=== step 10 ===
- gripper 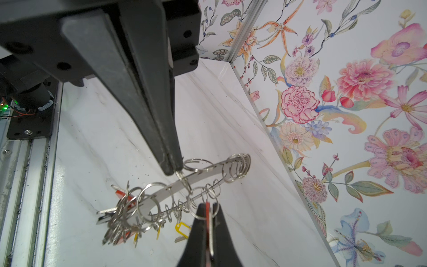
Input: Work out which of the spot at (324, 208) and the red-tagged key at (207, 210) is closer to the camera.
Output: the red-tagged key at (207, 210)
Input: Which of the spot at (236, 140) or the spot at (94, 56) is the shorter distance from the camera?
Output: the spot at (94, 56)
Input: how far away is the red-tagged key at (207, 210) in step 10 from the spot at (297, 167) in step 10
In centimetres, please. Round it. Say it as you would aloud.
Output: sixty-seven centimetres
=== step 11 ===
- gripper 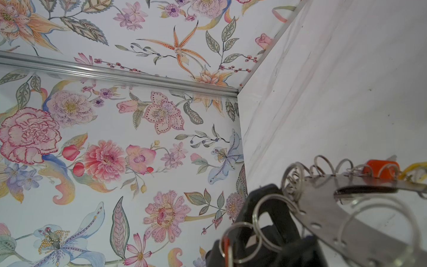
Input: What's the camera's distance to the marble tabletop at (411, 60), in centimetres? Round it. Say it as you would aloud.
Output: twenty-seven centimetres
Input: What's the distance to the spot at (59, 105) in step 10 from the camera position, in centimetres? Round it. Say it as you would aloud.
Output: forty centimetres
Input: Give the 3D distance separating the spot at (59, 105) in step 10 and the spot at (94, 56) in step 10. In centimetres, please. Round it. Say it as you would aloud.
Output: forty-nine centimetres
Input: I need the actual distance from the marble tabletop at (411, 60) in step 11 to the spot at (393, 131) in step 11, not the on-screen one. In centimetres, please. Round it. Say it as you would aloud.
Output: ten centimetres
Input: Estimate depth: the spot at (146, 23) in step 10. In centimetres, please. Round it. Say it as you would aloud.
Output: seven centimetres
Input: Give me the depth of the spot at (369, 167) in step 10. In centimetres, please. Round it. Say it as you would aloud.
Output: forty-four centimetres
